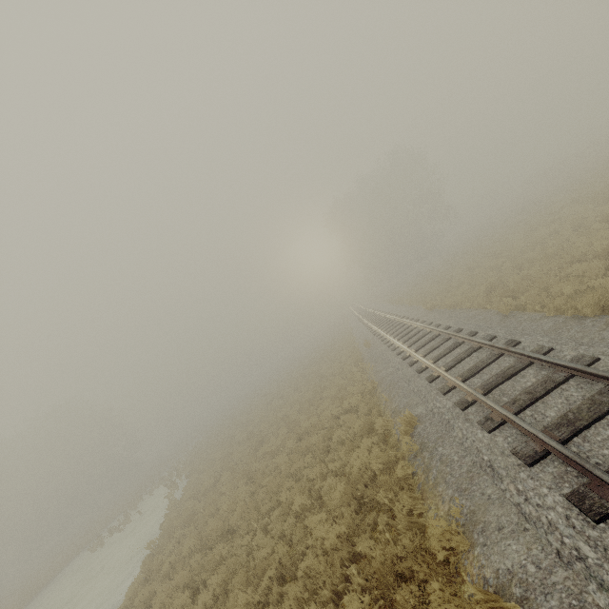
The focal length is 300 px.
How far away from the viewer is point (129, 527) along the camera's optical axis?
25.2 m

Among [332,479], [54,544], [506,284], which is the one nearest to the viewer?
[332,479]

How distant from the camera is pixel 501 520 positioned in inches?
176

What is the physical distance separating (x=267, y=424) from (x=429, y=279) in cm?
2067

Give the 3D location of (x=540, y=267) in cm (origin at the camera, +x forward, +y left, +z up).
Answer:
(1291, -1002, 155)

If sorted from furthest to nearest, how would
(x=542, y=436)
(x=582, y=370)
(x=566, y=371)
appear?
(x=566, y=371)
(x=582, y=370)
(x=542, y=436)

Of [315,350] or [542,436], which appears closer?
[542,436]

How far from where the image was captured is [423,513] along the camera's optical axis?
19.8 ft

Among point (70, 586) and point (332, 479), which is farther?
point (70, 586)

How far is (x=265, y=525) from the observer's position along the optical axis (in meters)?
9.70

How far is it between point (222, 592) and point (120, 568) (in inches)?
567

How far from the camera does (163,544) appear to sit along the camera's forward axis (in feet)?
44.5

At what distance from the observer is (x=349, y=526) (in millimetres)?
6680

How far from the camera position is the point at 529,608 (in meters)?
3.42

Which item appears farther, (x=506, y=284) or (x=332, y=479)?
(x=506, y=284)

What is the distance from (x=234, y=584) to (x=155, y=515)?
19.6m

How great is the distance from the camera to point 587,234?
41.3ft

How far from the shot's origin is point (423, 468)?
6777 mm
